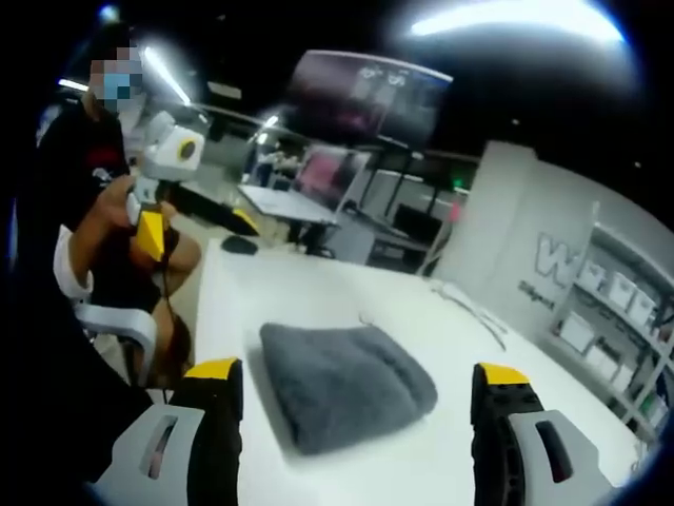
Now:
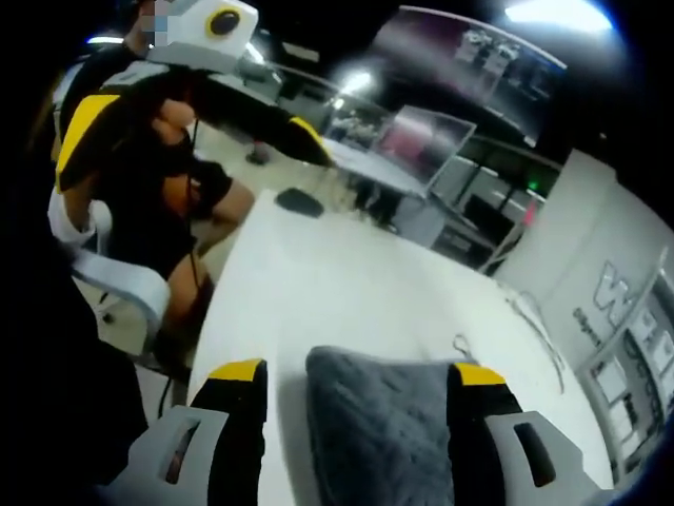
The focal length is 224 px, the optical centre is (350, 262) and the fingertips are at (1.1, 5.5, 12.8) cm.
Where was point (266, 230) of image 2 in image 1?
[220, 271]
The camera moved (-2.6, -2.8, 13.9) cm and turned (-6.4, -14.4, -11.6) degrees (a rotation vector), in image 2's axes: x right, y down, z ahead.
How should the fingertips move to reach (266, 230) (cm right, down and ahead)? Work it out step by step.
Same point in image 1: (220, 271)
Lens distortion: too large to triangulate
Estimated depth ≈ 32.6 cm
Right of the camera ≈ -12.9 cm
Down from the camera ≈ -5.0 cm
From the fingertips = (right, down, depth) - fingertips = (-12.9, -5.0, 32.6) - (1.1, 5.5, 12.8) = (-14.0, -10.5, 19.8) cm
Between the fingers? no
